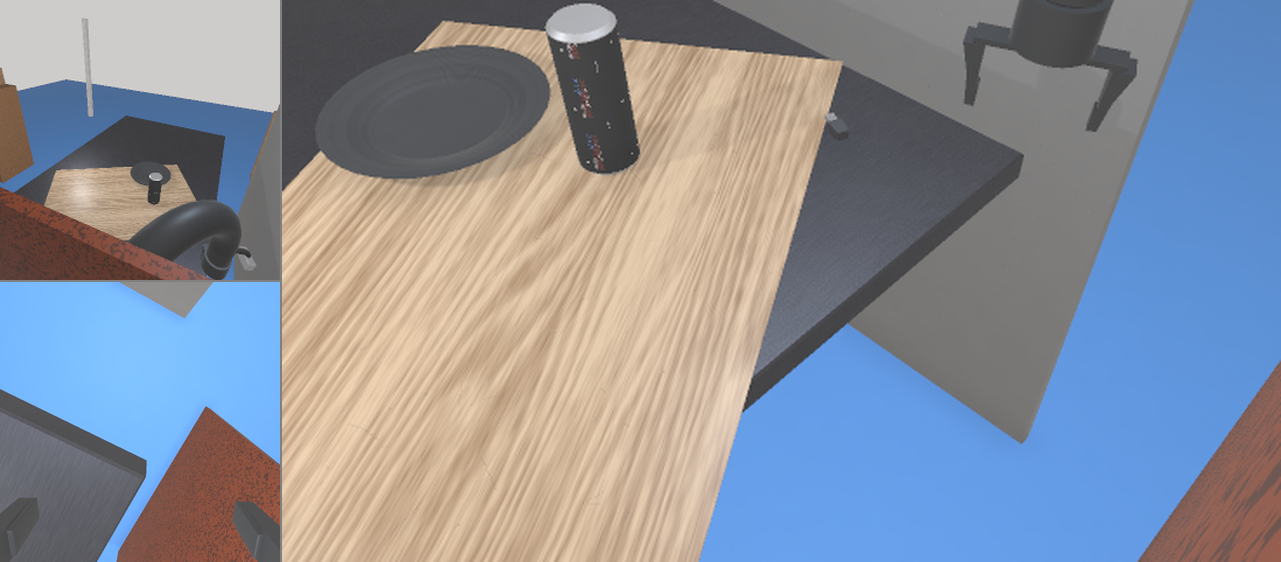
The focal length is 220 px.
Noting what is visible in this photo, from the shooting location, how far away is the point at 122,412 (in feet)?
3.047

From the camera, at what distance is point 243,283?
2.570 feet

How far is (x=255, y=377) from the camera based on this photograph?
86.6 centimetres

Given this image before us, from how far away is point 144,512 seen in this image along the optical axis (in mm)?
1014

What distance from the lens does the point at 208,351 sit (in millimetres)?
849

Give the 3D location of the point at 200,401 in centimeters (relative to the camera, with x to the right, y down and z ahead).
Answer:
(24.5, -8.4, 90.1)

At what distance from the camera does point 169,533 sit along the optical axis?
66.4 cm

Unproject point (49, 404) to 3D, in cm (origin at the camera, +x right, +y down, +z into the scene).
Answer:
(-37.8, -7.2, 93.4)

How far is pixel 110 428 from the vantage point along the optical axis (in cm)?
95.0

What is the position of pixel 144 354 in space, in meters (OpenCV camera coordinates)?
(0.017, -0.261, 0.863)

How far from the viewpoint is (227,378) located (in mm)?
872

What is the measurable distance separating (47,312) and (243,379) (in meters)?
0.795

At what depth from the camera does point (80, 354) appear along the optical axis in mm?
874

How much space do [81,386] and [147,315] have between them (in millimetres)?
374
